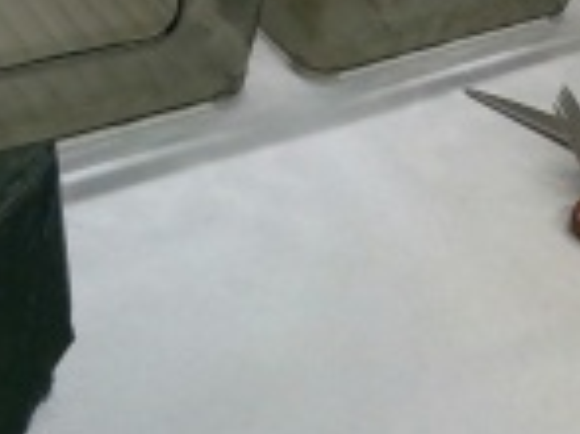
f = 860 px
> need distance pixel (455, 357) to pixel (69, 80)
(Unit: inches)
5.0 in
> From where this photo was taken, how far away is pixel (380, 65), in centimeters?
31.3 cm
